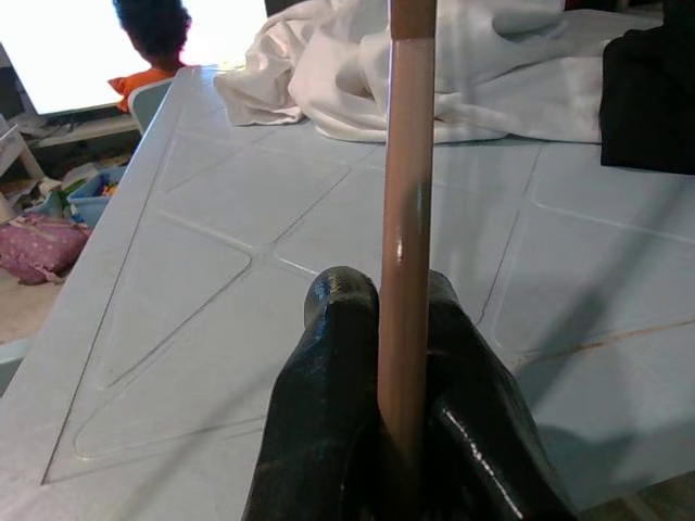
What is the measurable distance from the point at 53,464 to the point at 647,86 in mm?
353

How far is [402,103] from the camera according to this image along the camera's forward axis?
0.201 feet

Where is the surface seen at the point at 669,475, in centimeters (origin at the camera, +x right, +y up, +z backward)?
(10.2, -6.9, -14.0)

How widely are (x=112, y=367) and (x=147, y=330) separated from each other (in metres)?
0.021

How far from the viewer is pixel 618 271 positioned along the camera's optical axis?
0.636 feet

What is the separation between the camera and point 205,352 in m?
0.171

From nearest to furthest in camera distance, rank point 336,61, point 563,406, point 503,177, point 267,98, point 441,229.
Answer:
point 563,406, point 441,229, point 503,177, point 336,61, point 267,98

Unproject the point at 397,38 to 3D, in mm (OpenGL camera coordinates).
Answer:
(7, 32, -63)

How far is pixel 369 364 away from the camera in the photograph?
6.4cm

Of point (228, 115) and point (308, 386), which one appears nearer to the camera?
point (308, 386)

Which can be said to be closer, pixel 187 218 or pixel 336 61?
pixel 187 218

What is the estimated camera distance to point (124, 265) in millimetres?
228

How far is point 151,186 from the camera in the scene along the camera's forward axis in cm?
31.5

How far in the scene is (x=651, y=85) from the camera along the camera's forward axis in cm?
26.9

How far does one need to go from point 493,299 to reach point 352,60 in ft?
0.763

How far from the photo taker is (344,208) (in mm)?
259

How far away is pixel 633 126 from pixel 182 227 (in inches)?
11.26

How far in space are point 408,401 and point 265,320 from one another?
135mm

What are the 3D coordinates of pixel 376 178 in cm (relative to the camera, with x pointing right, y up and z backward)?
(1.7, 5.4, -29.1)

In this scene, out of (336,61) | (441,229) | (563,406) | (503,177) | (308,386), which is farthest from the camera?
(336,61)

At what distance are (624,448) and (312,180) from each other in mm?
225

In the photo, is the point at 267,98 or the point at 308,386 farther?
the point at 267,98

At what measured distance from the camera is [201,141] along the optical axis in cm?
38.4
